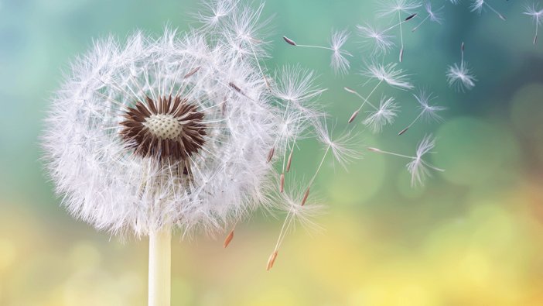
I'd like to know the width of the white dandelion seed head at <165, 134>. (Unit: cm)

4.3

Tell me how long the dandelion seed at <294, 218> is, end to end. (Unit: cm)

1.6

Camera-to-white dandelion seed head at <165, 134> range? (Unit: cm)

10.5

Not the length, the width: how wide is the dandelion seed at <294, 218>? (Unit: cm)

0.8

